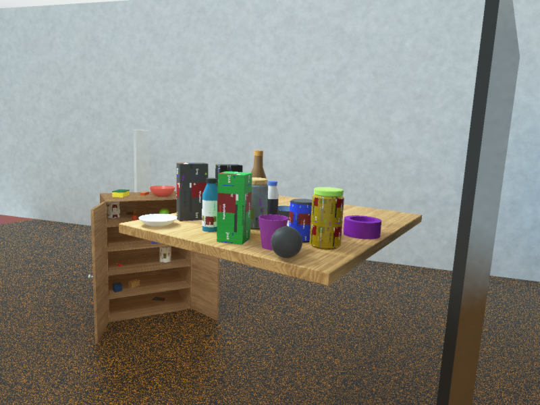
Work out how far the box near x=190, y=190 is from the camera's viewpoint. 1.28 m
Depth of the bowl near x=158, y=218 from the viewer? 1.27 m
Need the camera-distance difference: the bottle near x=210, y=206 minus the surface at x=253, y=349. -1.05 m
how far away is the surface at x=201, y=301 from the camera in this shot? 2.59 m
